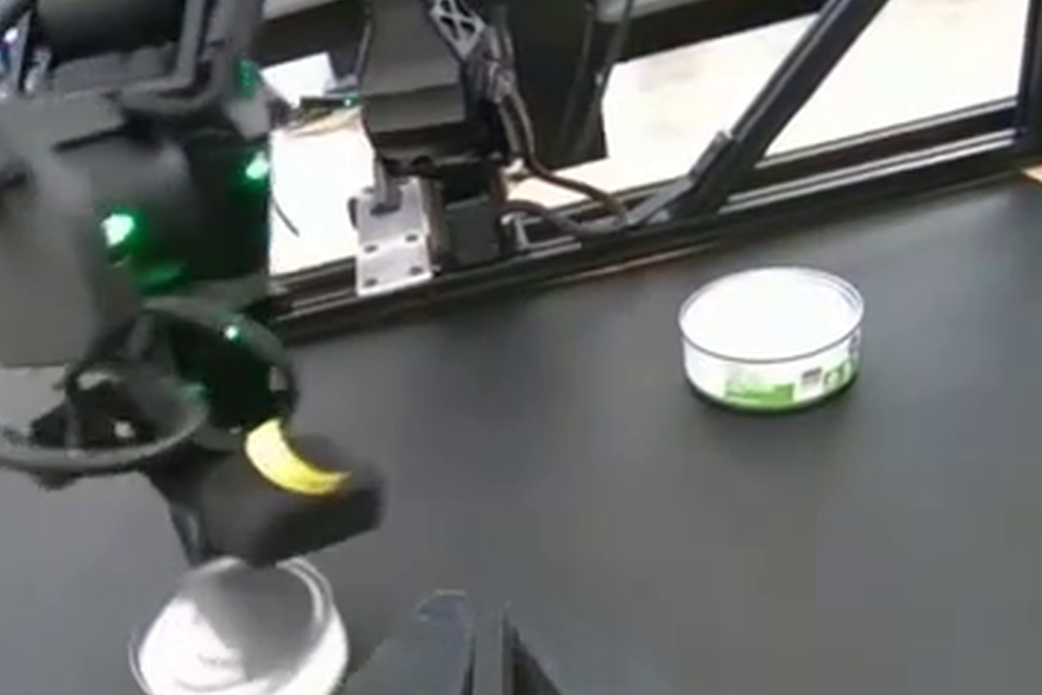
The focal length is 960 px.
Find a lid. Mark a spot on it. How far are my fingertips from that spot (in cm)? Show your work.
Where the fingertips would meet: pixel (489, 648), depth ≈ 11.0 cm
Lid: pixel (776, 312), depth ≈ 47.3 cm
Ahead = object depth − fingertip depth = 47.3 − 11.0 = 36.3 cm
Right of the fingertips ≈ 17.7 cm
Down from the fingertips ≈ -10.4 cm
Distance = √(ahead² + right² + down²) = √(36.3² + 17.7² + (-10.4)²) = 41.7 cm
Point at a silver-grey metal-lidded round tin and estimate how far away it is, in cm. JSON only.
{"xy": [239, 652], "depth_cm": 38.3}
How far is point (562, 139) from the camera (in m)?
0.94
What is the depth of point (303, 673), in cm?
37.4
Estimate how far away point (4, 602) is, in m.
0.50
